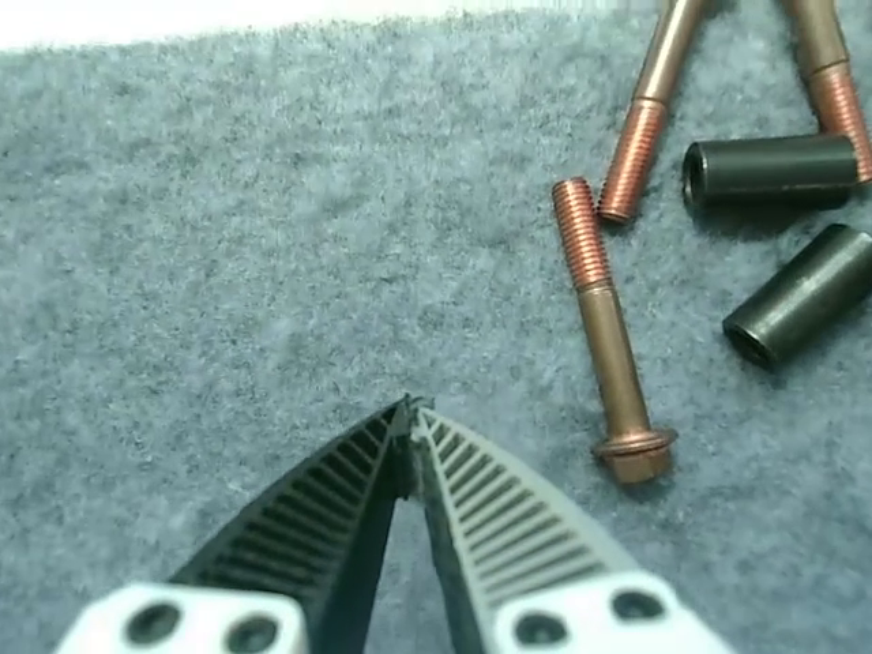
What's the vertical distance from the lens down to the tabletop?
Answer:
16.1 cm.
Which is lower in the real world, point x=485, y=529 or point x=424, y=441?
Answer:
Point x=424, y=441.
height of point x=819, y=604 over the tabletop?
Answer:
0.0 cm.
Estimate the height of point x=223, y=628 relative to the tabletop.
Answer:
9.3 cm.
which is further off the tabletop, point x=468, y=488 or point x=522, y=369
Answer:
Point x=468, y=488.
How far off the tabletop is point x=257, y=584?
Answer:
8.0 cm.
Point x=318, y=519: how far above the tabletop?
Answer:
6.7 cm.
